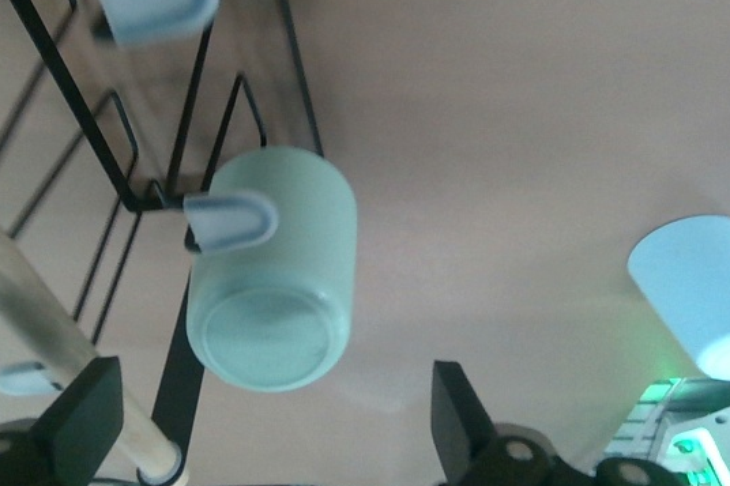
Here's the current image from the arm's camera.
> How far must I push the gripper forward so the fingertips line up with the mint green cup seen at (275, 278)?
3 cm.
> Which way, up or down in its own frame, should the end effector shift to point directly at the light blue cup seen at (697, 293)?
Down.
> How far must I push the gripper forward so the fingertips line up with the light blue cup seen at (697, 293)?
15 cm.
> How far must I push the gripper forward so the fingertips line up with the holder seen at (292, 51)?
13 cm.
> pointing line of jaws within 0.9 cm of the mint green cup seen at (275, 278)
No.
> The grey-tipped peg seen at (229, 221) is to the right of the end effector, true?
No.
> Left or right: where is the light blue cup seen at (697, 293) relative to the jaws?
Right.
